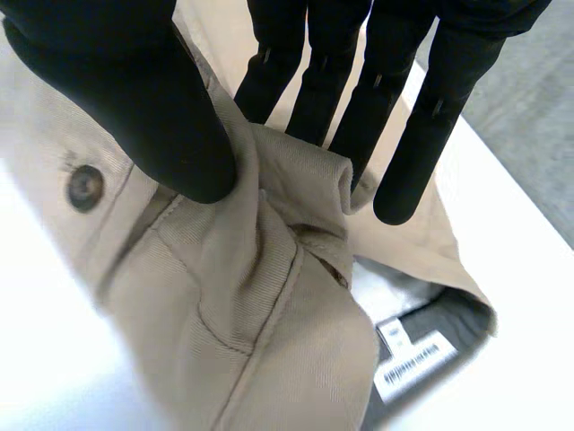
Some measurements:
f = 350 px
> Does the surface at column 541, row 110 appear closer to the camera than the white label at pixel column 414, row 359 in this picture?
no
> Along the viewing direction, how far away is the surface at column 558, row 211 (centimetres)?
50 cm from the camera.
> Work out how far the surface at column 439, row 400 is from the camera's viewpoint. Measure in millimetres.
220 mm or so.
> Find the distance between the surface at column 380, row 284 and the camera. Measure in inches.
Looks like 10 in.
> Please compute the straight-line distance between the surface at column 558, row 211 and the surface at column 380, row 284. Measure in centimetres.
I'd say 40 cm.
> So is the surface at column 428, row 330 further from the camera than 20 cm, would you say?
yes
